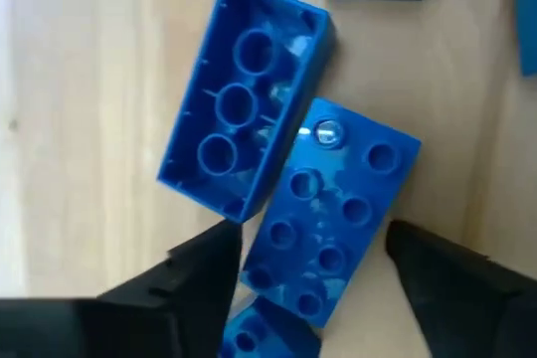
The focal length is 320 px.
1. Distance from the small blue four-stud plastic brick at (266, 332) to the blue block at (352, 158)?
Looks like 6.3 cm.
2. Tell me how wide the blue block at (352, 158) is.
About 2.9 cm, judging by the image.
3. Where along the depth axis is the blue block at (352, 158), counting from the camera?
It's roughly 7.9 cm from the lens.
4. How far away from the viewer does the small blue four-stud plastic brick at (266, 332) sit?
Around 10.3 cm.
